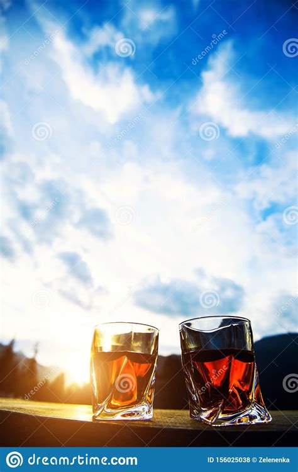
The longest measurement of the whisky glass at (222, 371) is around 3 inches.
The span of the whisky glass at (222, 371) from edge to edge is 2 inches.
